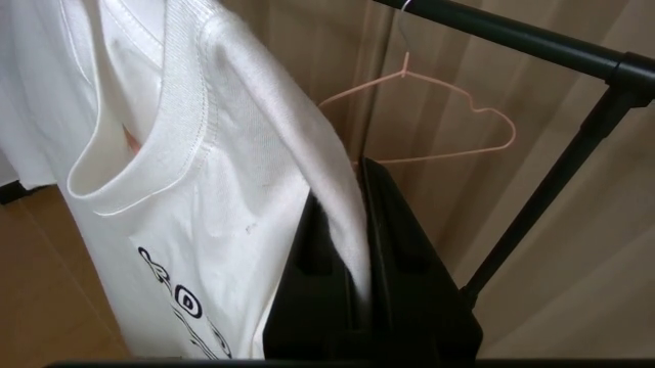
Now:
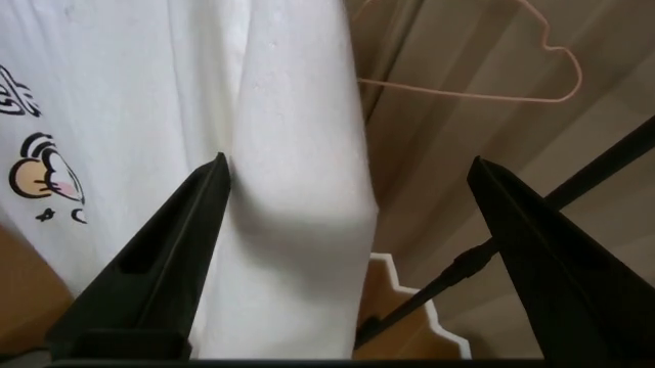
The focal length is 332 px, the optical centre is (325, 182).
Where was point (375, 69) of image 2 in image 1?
[351, 135]
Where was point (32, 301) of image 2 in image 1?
out of view
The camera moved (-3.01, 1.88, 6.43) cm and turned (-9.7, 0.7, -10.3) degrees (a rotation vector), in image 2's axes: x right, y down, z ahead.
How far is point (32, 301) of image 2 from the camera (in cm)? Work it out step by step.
Match in image 1: out of view, so can't triangulate
Estimated depth: about 88.5 cm
